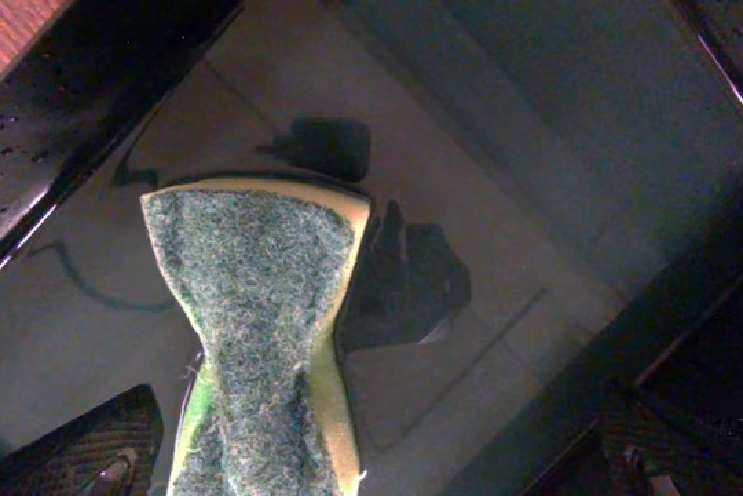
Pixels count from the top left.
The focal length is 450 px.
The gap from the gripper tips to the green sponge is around 49 millimetres.
